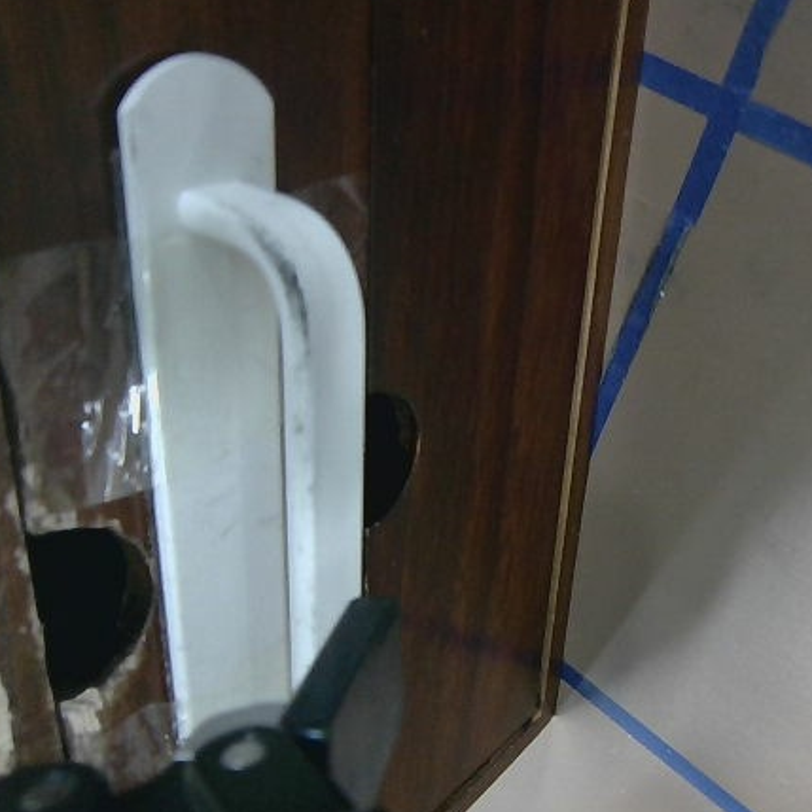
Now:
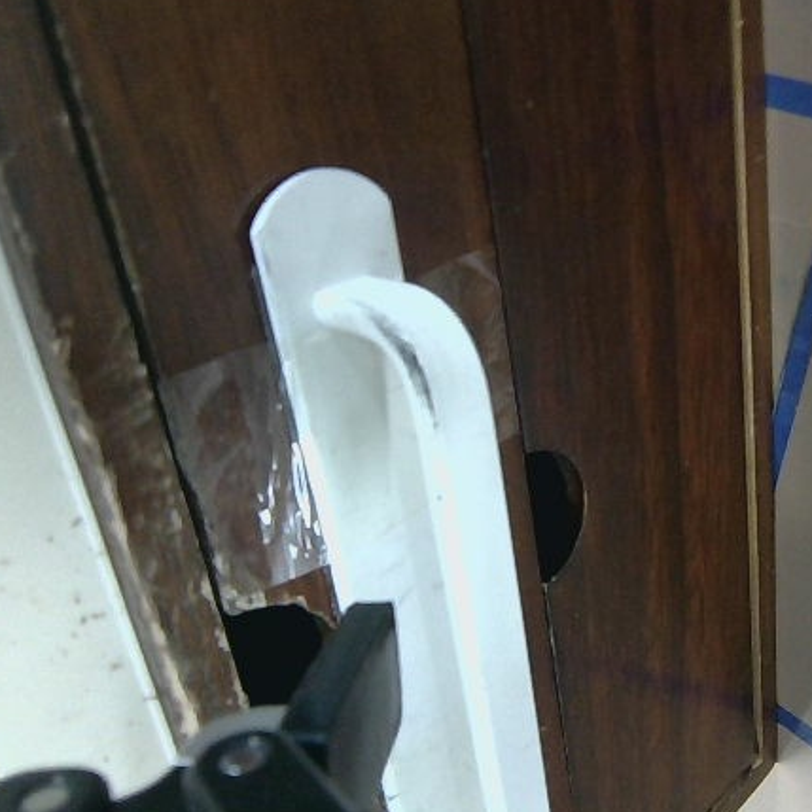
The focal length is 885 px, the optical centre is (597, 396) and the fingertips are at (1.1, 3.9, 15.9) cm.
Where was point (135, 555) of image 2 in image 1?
out of view
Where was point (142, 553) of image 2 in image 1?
out of view
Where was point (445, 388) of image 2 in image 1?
[323, 315]
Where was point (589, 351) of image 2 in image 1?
[443, 297]
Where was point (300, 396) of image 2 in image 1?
[147, 302]
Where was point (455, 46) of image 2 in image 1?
out of view
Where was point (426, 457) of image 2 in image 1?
[290, 386]
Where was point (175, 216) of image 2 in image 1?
[33, 76]
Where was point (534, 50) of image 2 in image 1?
out of view
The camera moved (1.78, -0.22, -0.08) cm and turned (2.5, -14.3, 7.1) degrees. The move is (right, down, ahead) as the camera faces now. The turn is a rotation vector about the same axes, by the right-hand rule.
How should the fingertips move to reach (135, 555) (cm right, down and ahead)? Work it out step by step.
Same point in image 1: out of view, so can't triangulate
Depth by eye ≈ 15.1 cm
Right of the camera = (x - centre x) · depth / focal length = (135 - 597) · 15.1 / 885 = -7.9 cm
Down from the camera = (y - centre y) · depth / focal length = (555 - 396) · 15.1 / 885 = 2.7 cm
From the fingertips = (right, down, depth) - fingertips = (-7.9, 2.7, 15.1) - (1.1, 3.9, 15.9) = (-9.0, -1.2, -0.8) cm
Between the fingers? no
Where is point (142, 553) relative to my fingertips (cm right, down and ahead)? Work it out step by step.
Same point in image 1: out of view, so can't triangulate
Depth by eye ≈ 15.2 cm
Right of the camera = (x - centre x) · depth / focal length = (142 - 597) · 15.2 / 885 = -7.8 cm
Down from the camera = (y - centre y) · depth / focal length = (553 - 396) · 15.2 / 885 = 2.7 cm
From the fingertips = (right, down, depth) - fingertips = (-7.8, 2.7, 15.2) - (1.1, 3.9, 15.9) = (-8.9, -1.2, -0.7) cm
Between the fingers? no
